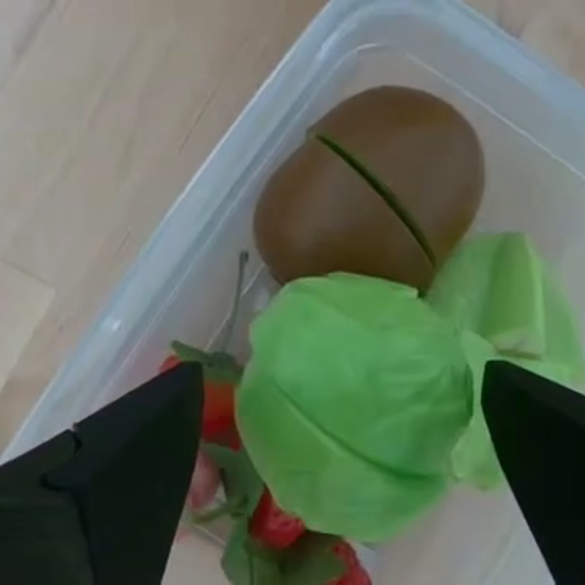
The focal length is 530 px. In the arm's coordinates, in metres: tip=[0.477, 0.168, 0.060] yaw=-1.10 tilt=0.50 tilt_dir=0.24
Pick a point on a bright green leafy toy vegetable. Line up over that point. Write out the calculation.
Bright green leafy toy vegetable: pixel (355, 390)
Going straight down, the gripper lands at: (348, 389)
Gap right in the picture ~ -0.001 m
Gap up in the picture ~ 0.000 m
Picture right, in the arm's axes = (cos(yaw), sin(yaw)) = (cos(-1.10), sin(-1.10)) = (0.454, -0.891)
Picture up, in the arm's axes = (-sin(yaw), cos(yaw)) = (0.891, 0.454)
Move = gap right * picture right + gap up * picture up = -0.001 * (0.454, -0.891) + 0.000 * (0.891, 0.454) = (0.000, 0.001) m
New position = tip + move = (0.477, 0.168) + (0.000, 0.001) = (0.477, 0.169) m
Distance to move = sqrt(0.000**2 + 0.001**2) = 0.001 m
Lined up before moving (within 0.02 m)? 0.001 < 0.02, so yes
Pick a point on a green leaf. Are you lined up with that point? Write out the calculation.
Green leaf: pixel (242, 485)
Going straight down, the gripper lands at: (348, 389)
Gap right in the picture ~ -0.021 m
Gap up in the picture ~ -0.024 m
Picture right, in the arm's axes = (cos(yaw), sin(yaw)) = (cos(-1.10), sin(-1.10)) = (0.454, -0.891)
Picture up, in the arm's axes = (-sin(yaw), cos(yaw)) = (0.891, 0.454)
Move = gap right * picture right + gap up * picture up = -0.021 * (0.454, -0.891) + (-0.024) * (0.891, 0.454) = (-0.031, 0.008) m
New position = tip + move = (0.477, 0.168) + (-0.031, 0.008) = (0.446, 0.176) m
Distance to move = sqrt((-0.031)**2 + 0.008**2) = 0.032 m
Lined up (within 0.02 m)? 0.032 >= 0.02, so no
